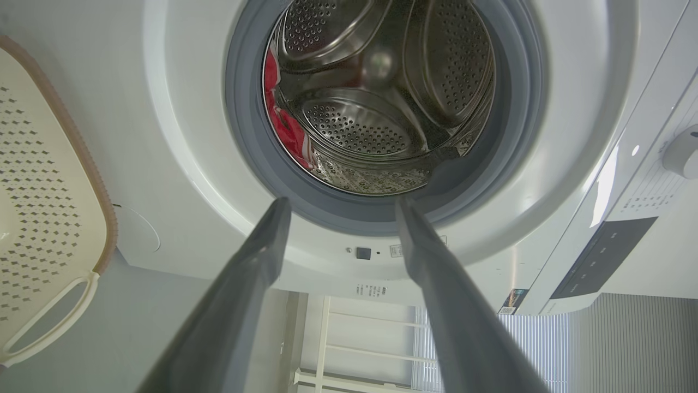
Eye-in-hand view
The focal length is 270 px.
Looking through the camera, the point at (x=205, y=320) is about 64 mm away.
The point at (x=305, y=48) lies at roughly 634 mm from the camera.
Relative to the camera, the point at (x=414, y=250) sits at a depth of 83 mm.
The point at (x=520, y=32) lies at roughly 240 mm from the camera.
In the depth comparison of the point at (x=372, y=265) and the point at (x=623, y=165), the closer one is the point at (x=623, y=165).
